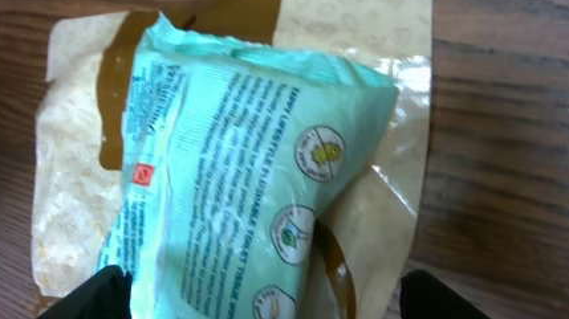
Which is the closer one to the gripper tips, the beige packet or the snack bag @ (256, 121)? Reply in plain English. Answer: The snack bag.
